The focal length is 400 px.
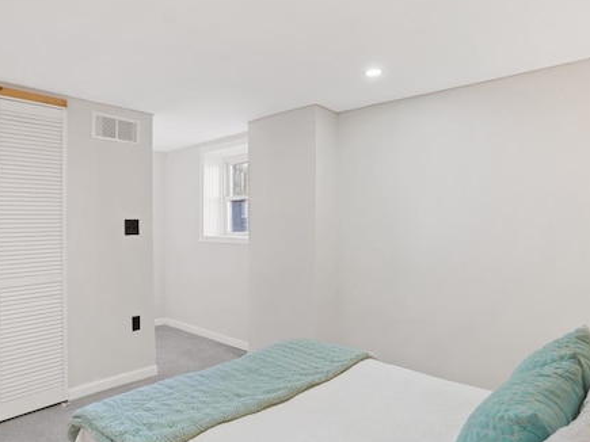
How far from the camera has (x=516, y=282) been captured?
2.85 meters

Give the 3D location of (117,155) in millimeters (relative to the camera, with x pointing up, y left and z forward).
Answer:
(564, 1541, 3378)

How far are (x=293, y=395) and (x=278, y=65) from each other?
1.97 m

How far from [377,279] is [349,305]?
368mm

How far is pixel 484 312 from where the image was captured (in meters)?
2.95

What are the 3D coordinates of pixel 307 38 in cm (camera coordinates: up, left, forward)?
(99, -5, 229)

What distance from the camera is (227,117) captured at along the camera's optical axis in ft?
12.5

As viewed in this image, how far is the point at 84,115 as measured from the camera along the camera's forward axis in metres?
3.17

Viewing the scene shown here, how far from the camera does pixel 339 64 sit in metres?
2.67

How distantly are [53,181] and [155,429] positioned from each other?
2329 mm

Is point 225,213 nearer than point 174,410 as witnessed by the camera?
No

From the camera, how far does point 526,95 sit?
287cm

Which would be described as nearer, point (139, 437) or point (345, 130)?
point (139, 437)

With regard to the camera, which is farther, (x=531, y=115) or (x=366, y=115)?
(x=366, y=115)

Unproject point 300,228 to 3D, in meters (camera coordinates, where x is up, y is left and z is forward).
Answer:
(-0.07, -0.03, 3.53)

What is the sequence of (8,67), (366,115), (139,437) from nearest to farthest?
(139,437) < (8,67) < (366,115)

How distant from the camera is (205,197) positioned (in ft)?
16.2

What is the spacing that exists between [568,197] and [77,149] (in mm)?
3470

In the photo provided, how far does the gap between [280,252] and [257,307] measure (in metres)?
0.60

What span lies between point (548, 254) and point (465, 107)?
115 centimetres

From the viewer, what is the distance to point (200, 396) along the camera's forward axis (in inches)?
64.9

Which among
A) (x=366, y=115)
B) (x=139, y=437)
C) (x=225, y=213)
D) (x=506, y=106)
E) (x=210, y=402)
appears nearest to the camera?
(x=139, y=437)

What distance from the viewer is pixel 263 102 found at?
339 cm
